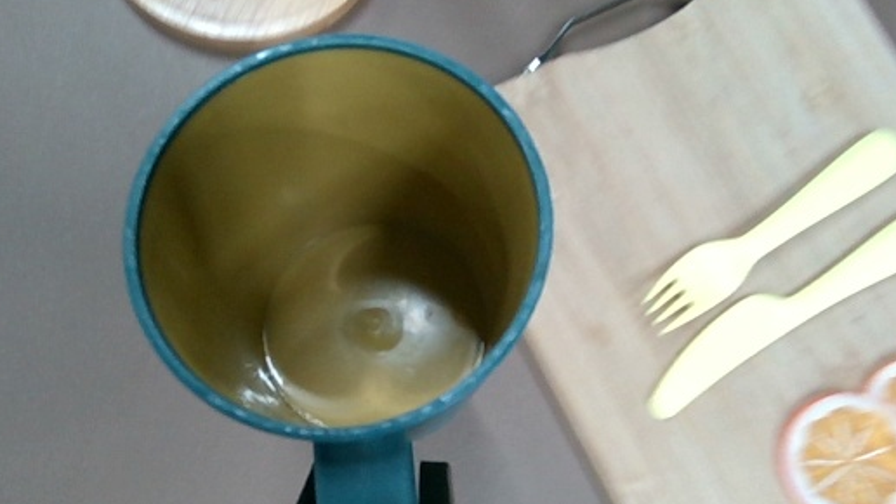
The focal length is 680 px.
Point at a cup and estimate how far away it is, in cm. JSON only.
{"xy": [337, 235], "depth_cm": 20.1}
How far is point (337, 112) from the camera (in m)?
0.152
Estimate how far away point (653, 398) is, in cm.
28.9
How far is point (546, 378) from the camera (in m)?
0.292
